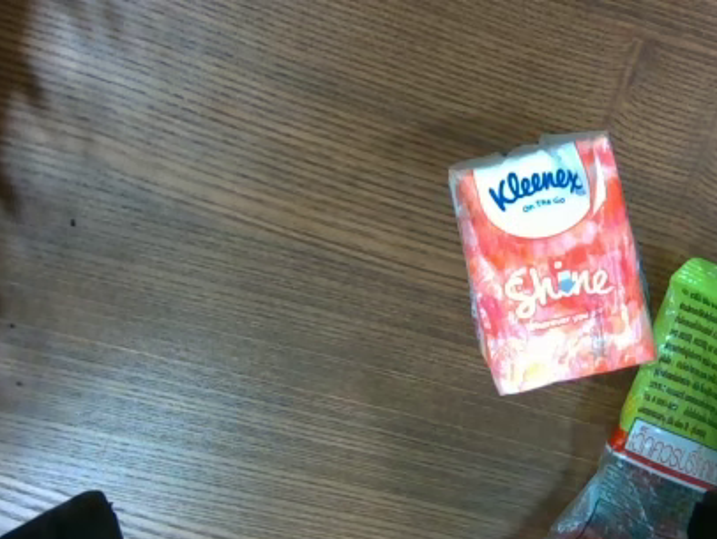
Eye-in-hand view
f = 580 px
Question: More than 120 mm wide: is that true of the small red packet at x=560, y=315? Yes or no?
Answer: No

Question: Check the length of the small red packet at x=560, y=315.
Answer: 7.5 cm

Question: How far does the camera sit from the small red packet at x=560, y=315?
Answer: 18.0 cm

